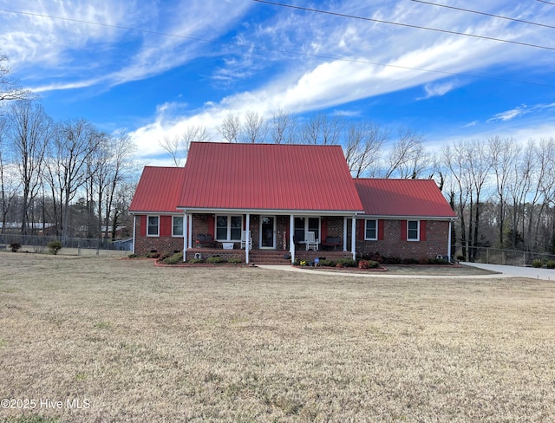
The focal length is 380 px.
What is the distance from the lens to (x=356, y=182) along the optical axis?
25.9 m

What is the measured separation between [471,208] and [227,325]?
40234mm

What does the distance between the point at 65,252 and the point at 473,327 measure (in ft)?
90.5

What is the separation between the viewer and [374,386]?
4.10m

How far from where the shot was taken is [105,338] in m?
5.54

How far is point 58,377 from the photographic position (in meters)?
4.14

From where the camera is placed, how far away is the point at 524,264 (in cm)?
2519

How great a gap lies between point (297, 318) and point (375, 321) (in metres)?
1.44

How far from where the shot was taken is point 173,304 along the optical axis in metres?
8.21

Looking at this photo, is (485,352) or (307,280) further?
(307,280)

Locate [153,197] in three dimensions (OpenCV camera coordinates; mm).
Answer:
(-7835, -901, 23641)

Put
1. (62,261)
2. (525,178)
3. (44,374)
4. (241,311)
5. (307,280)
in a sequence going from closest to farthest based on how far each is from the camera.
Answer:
(44,374), (241,311), (307,280), (62,261), (525,178)

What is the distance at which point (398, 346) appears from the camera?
5.51 meters

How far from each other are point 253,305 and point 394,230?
54.2 ft

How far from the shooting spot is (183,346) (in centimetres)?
528

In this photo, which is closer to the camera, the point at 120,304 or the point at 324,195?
the point at 120,304

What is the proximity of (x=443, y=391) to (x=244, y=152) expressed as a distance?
20879 millimetres

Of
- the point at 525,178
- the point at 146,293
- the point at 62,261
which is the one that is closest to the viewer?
the point at 146,293

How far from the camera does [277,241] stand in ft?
69.4

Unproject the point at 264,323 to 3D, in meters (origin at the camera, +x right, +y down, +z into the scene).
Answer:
(-0.22, 1.98, 6.63)

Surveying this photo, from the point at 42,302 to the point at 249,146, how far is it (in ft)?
57.5

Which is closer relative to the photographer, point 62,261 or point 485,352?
point 485,352

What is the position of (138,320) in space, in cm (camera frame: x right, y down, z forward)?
(-248, 194, 668)
